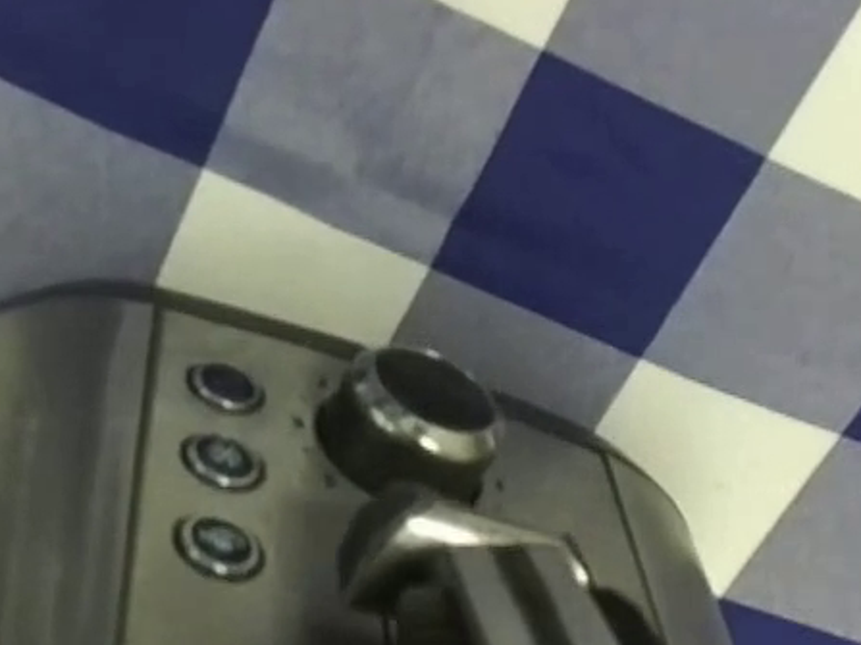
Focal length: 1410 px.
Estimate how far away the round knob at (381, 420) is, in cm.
20.7
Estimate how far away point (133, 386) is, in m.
0.21
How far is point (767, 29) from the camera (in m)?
0.23
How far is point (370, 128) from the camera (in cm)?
23.8
